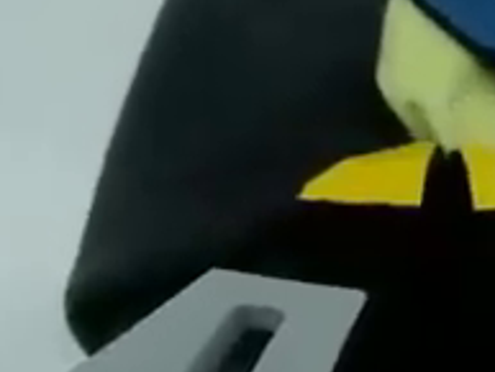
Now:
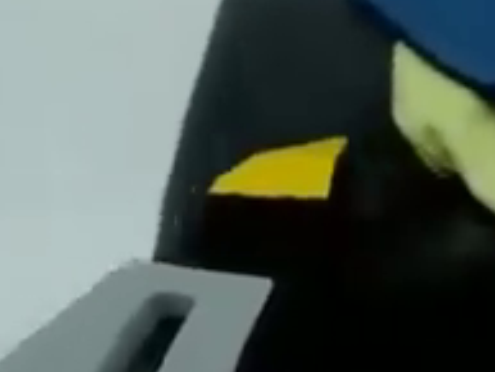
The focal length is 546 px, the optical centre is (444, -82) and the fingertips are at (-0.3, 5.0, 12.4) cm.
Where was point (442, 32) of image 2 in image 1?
out of view
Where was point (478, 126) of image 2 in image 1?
[469, 97]
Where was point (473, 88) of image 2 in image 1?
[470, 50]
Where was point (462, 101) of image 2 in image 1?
[455, 65]
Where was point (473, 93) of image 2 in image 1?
[469, 57]
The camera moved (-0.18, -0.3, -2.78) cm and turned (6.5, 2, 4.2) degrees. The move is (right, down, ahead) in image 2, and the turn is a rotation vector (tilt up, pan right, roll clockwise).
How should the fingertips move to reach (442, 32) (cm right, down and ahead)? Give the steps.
In image 1: out of view, so can't triangulate
Estimated depth ≈ 19.0 cm
Right of the camera = (x − centre x) × depth ÷ focal length = (442 − 444) × 19.0 ÷ 546 = -0.1 cm
Down from the camera = (y − centre y) × depth ÷ focal length = (32 − (-82)) × 19.0 ÷ 546 = 4.0 cm
Offset = (right, down, depth) − fingertips = (-0.1, 4.0, 19.0) − (-0.3, 5.0, 12.4) = (0.2, -1.0, 6.6) cm
Between the fingers? no
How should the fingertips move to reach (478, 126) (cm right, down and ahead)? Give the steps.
In image 1: (469, 97)
Lens distortion: too large to triangulate
Estimated depth ≈ 15.8 cm
Right of the camera ≈ 1.0 cm
Down from the camera ≈ 6.4 cm
Offset = (right, down, depth) − fingertips = (1.0, 6.4, 15.8) − (-0.3, 5.0, 12.4) = (1.3, 1.4, 3.4) cm
Between the fingers? no
